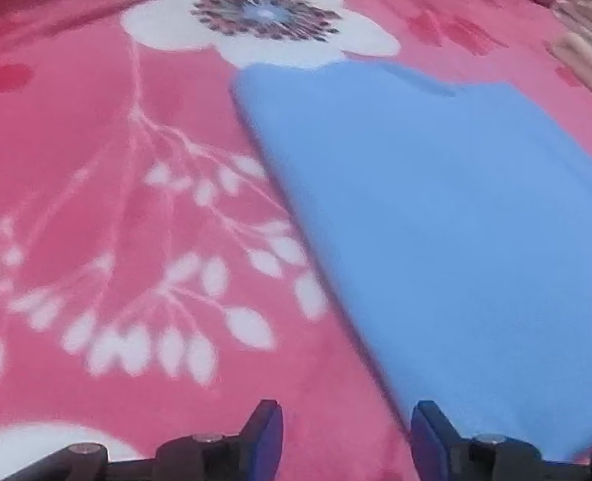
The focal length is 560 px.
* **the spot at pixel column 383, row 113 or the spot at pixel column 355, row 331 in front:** spot at pixel column 355, row 331
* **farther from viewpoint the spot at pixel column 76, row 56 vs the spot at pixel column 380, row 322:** spot at pixel column 76, row 56
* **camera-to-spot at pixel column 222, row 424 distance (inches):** 7.0
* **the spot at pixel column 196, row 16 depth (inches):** 17.7
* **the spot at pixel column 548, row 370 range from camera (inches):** 8.3
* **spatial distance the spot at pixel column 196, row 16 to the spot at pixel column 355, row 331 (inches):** 13.6
